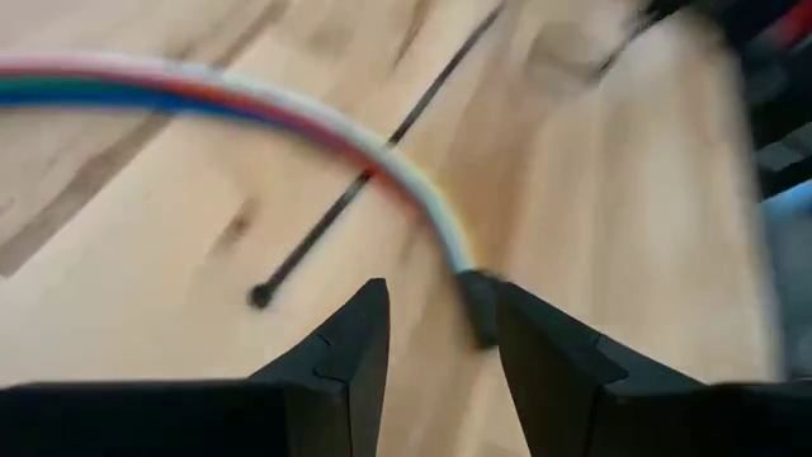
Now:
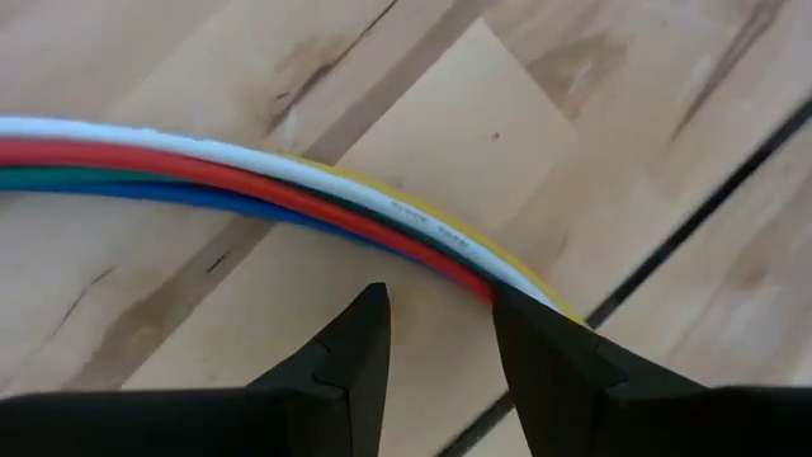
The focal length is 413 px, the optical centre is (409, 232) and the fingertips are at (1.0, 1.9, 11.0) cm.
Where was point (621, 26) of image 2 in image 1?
[347, 22]
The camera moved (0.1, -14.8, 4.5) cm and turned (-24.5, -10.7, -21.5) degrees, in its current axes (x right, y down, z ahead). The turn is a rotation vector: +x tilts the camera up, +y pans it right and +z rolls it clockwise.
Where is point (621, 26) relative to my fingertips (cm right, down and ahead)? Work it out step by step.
In image 1: (347, 22)
Lens distortion: small
With the camera's turn undone = (347, 22) rotated by (24.5, 10.7, 21.5) degrees = (575, -283)
Shift in y = -283 - 26 = -309 px
Pixels from centre = -283 - 232 = -515 px
Depth = (focal length * move down - pixels from centre * move ahead) / shift = (413 * (-14.8) - (-515) * 4.5) / (-309) = (-6112.4 - (-2317.5)) / (-309) = -3794.9 / (-309) = 12.3 cm
Right of the camera: about 6.4 cm
Down from the camera: about -6.3 cm
From the fingertips = (right, down, depth) - fingertips = (6.4, -6.3, 12.3) - (1.0, 1.9, 11.0) = (5.4, -8.2, 1.3) cm
If I closed now, would that point be between the fingertips? no
